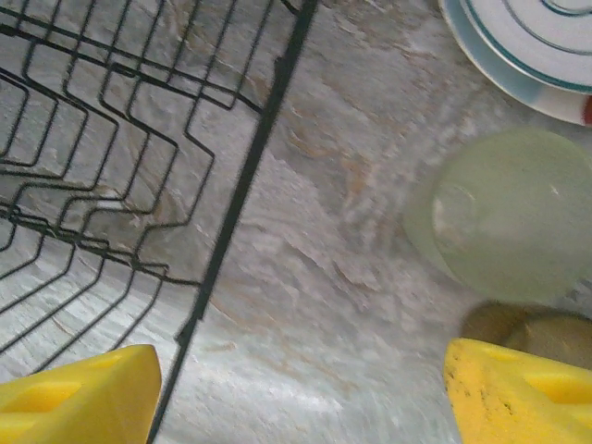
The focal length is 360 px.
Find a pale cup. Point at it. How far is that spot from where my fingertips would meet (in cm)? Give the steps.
Where the fingertips would meet: pixel (301, 359), depth ~ 9.3 cm
Pale cup: pixel (504, 213), depth ~ 16.2 cm
Forward = object depth - fingertip depth = 16.2 - 9.3 = 6.9 cm
Right of the fingertips ~ 9.3 cm
Down from the fingertips ~ -4.0 cm
Total distance = sqrt(forward**2 + right**2 + down**2) = sqrt(6.9**2 + 9.3**2 + (-4.0)**2) = 12.3 cm
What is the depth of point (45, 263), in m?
0.299
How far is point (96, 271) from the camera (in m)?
0.296
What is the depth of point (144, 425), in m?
0.087
